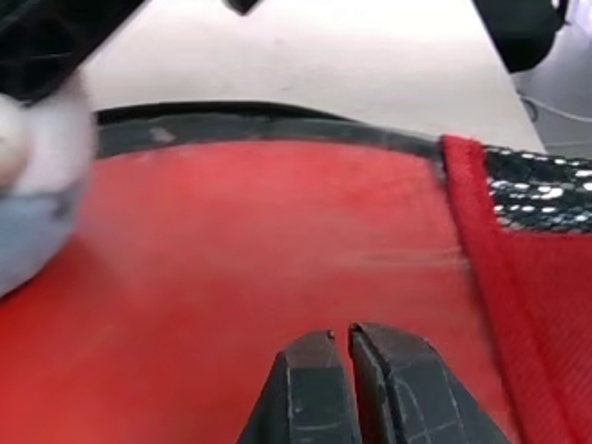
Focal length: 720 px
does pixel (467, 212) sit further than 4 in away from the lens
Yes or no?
yes

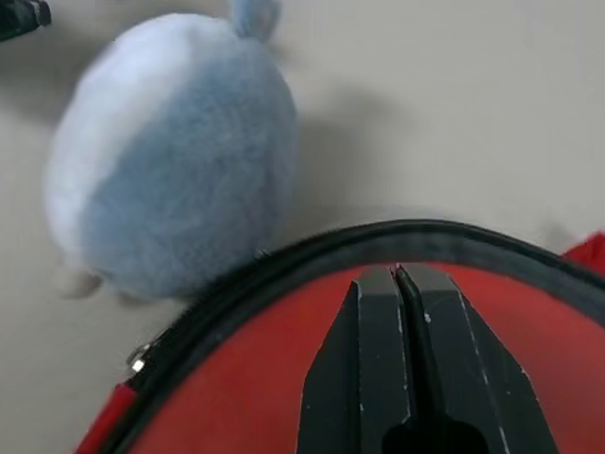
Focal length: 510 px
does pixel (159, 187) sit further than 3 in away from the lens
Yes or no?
yes

